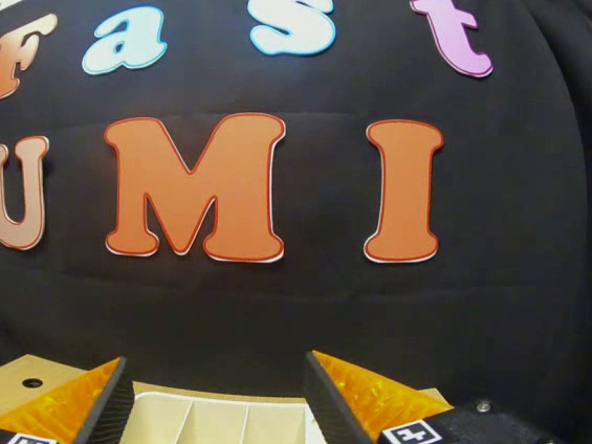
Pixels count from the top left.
> From where this photo was taken, how far away is point [469, 75], in cm? Roughly is fine.
Roughly 62 cm from the viewpoint.
> Has point [482, 207] got more than 200 cm of space between it and the camera?
no
> For this image, determine the depth of point [377, 298]. Use cm. Roughly is fine.
66 cm or so.
> Could you work out the distance between point [363, 127] and point [202, 53], in cm? Roughly is fine.
Looks like 37 cm.
> Along the viewing direction, how far away is point [290, 135], in cm? Roughly is fine.
About 61 cm from the camera.
> What's the depth to point [202, 53], in cm? Roughly is fine.
60 cm.
> Can you tell how far point [119, 59] is from the camera, in cm? Roughly is fine.
That's 60 cm.
> the depth at point [363, 127], in cm? Roughly is fine.
Approximately 61 cm.
